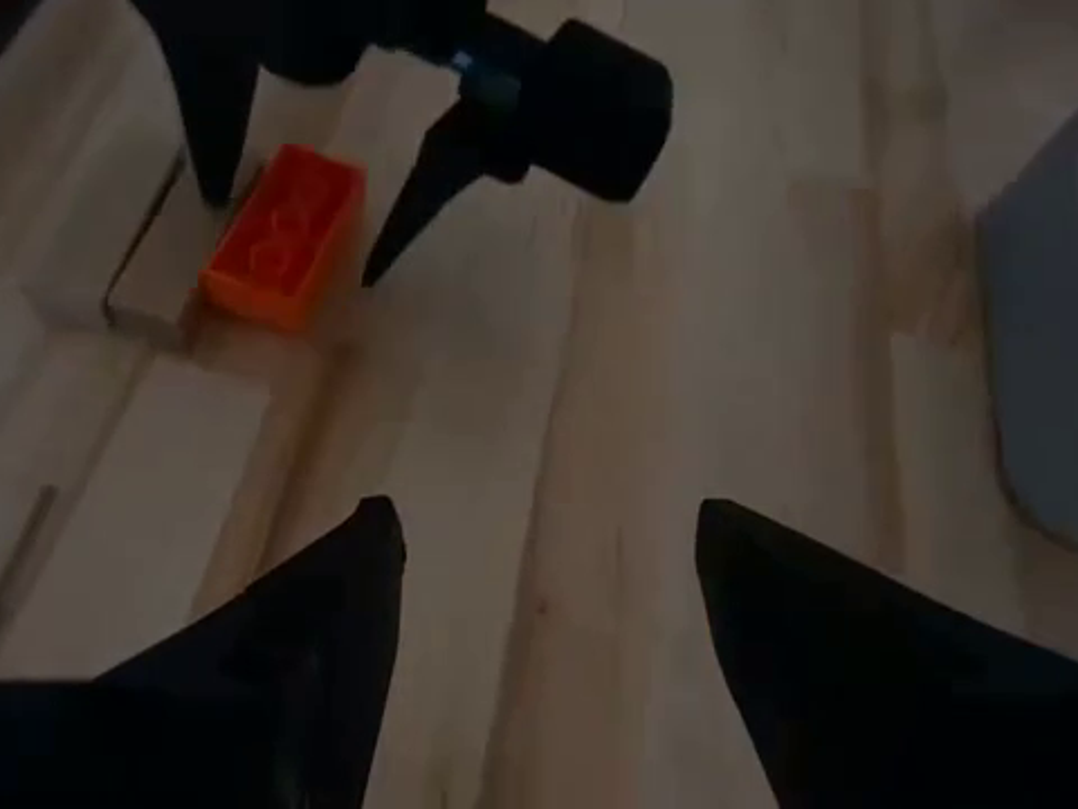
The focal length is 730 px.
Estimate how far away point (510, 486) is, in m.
0.245
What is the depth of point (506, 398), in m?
0.259
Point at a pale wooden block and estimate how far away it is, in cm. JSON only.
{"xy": [122, 574], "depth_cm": 21.0}
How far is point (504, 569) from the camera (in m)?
0.232
